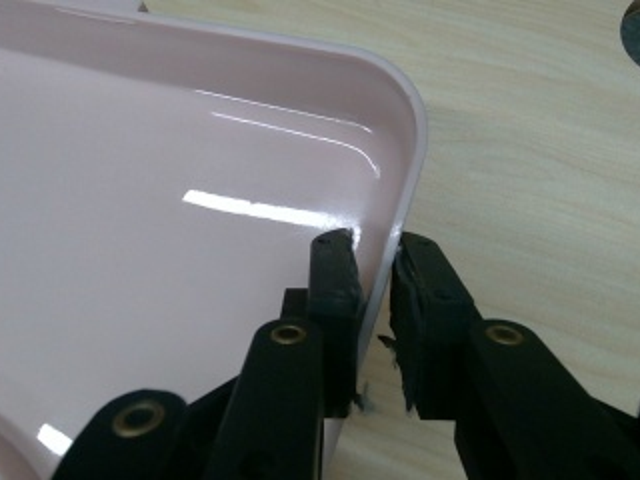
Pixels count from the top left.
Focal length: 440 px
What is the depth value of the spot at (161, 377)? 17.2 cm
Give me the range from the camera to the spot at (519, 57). 20.6 cm
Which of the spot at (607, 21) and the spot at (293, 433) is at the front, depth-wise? the spot at (293, 433)
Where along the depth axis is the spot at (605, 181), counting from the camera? 18.8 cm
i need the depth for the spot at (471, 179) 20.1 cm
